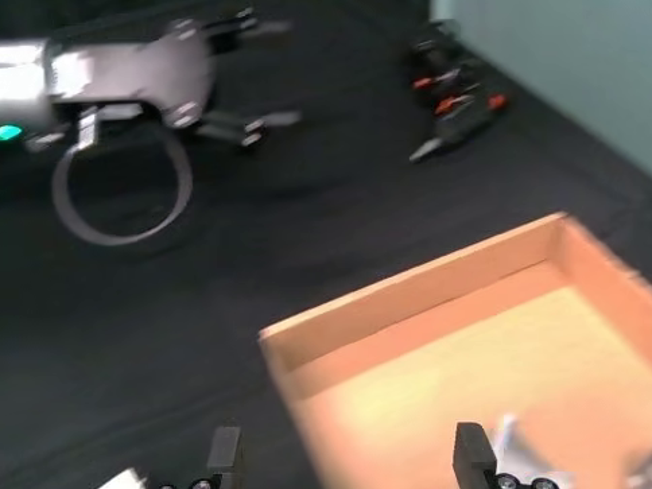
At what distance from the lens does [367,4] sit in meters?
0.63

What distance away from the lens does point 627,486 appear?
260mm

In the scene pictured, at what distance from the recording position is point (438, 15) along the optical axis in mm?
1014

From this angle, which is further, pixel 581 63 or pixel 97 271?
pixel 581 63

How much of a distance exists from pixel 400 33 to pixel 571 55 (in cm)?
35.2

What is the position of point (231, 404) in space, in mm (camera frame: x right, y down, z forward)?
(-54, 91, 296)

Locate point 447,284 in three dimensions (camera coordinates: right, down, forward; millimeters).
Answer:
(74, 25, 327)

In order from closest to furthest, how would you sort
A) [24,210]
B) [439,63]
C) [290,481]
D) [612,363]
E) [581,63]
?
[290,481] → [612,363] → [24,210] → [439,63] → [581,63]

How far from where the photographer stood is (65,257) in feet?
1.25

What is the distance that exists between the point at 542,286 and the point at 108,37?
56.7 centimetres

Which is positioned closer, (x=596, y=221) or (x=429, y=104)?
(x=596, y=221)

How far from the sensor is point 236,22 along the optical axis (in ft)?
1.14

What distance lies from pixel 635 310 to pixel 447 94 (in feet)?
0.77

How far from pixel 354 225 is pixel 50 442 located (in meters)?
0.24

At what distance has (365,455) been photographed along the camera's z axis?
0.901 ft

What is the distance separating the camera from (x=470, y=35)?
3.252 feet

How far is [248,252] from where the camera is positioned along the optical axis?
1.232ft

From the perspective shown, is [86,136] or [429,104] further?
[429,104]

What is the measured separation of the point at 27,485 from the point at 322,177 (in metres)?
0.29

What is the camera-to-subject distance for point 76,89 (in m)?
0.31

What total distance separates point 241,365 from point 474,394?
0.14m

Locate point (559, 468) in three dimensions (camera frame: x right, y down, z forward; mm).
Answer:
(118, 113, 267)

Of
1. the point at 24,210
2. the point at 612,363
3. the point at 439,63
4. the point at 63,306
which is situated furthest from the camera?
the point at 439,63
